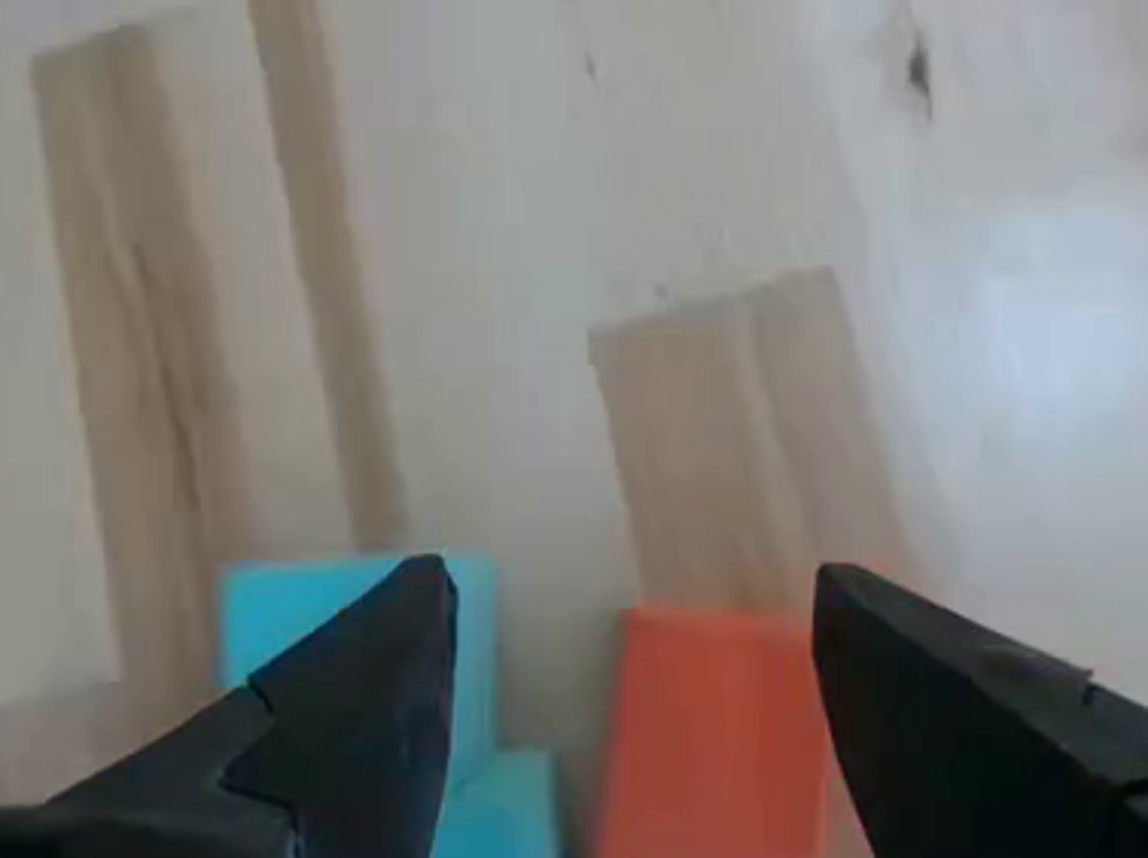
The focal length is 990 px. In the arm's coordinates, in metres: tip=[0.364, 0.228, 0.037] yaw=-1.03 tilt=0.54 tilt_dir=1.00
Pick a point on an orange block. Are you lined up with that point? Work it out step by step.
Orange block: pixel (701, 762)
Where the gripper would land: (682, 587)
Offset right in the picture: about 0.004 m
Offset up in the picture: about -0.021 m
Picture right, in the arm's axes = (cos(yaw), sin(yaw)) = (cos(-1.03), sin(-1.03)) = (0.515, -0.857)
Picture up, in the arm's axes = (-sin(yaw), cos(yaw)) = (0.857, 0.515)
Move = offset right * picture right + offset up * picture up = 0.004 * (0.515, -0.857) + (-0.021) * (0.857, 0.515) = (-0.016, -0.014) m
New position = tip + move = (0.364, 0.228) + (-0.016, -0.014) = (0.348, 0.214) m
Distance to move = sqrt((-0.016)^2 + (-0.014)^2) = 0.021 m
Lined up (within 0.02 m)? 0.021 >= 0.02, so no
